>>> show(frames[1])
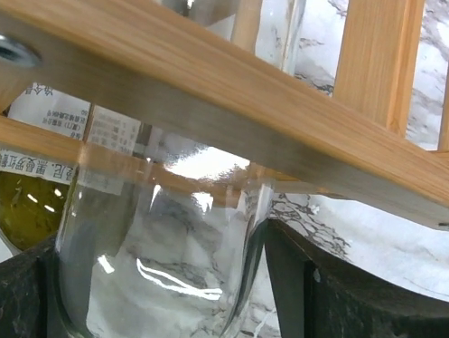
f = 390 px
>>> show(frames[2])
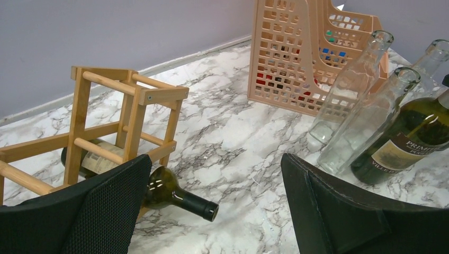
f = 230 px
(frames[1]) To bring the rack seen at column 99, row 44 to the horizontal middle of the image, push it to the right.
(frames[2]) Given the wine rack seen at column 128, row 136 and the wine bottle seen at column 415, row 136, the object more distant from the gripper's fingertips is the wine bottle.
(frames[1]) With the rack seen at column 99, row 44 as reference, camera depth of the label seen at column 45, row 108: farther.
